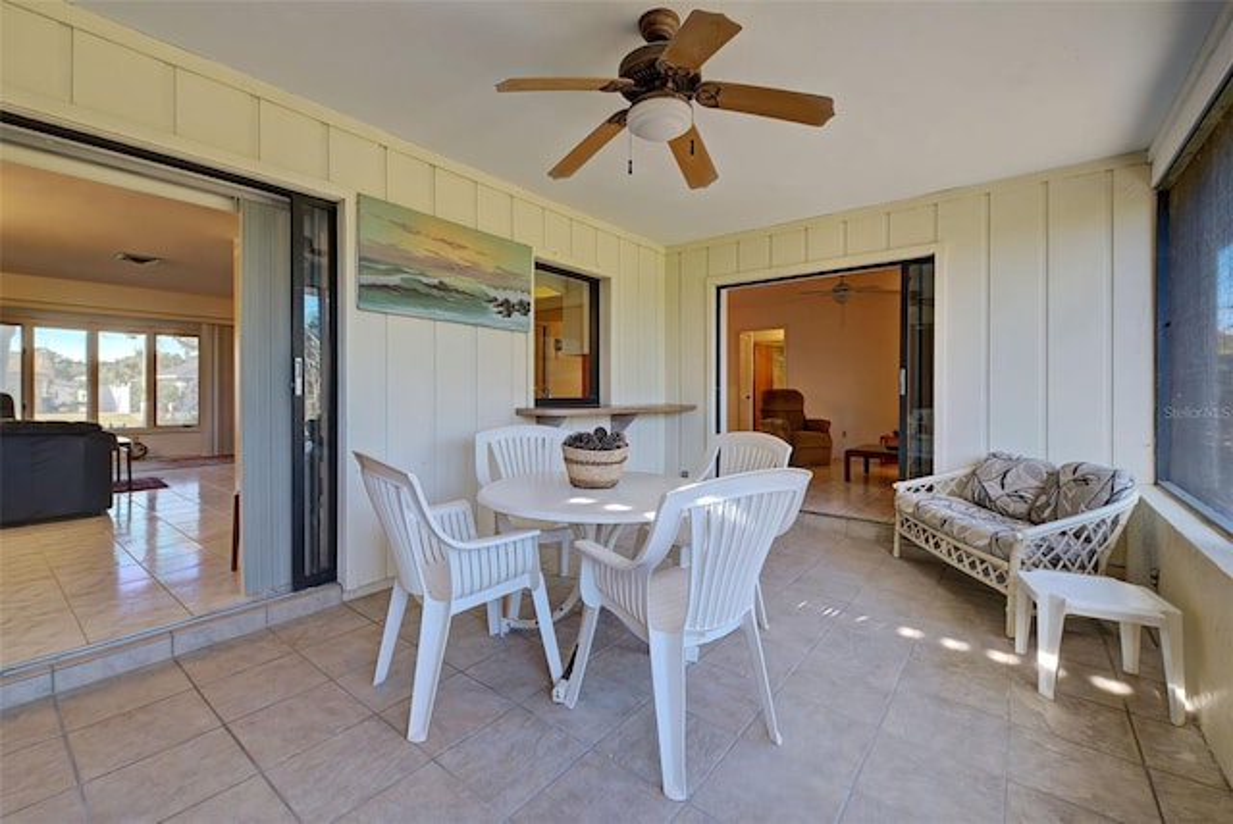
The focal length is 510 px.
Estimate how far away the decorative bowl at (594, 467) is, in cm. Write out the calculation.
Edge pixels: (562, 456), (627, 457)
Physical span: about 28.1 cm
Apparent span = sqrt((627 - 562)^2 + (457 - 456)^2) = 65 px
Depth = focal length * physical span / apparent span = 510 * 28.1 / 65 = 220.5 cm
